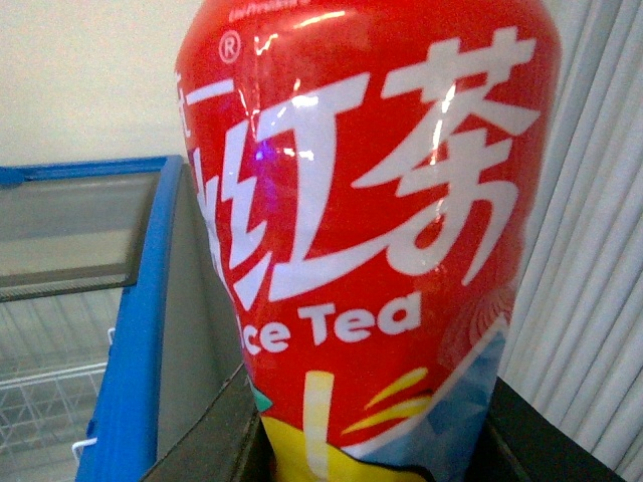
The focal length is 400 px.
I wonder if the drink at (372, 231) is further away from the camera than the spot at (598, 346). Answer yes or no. No.
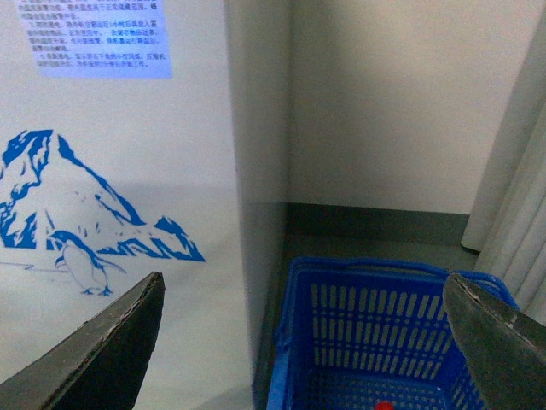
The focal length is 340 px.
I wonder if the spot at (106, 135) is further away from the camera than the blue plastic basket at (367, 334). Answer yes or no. No.
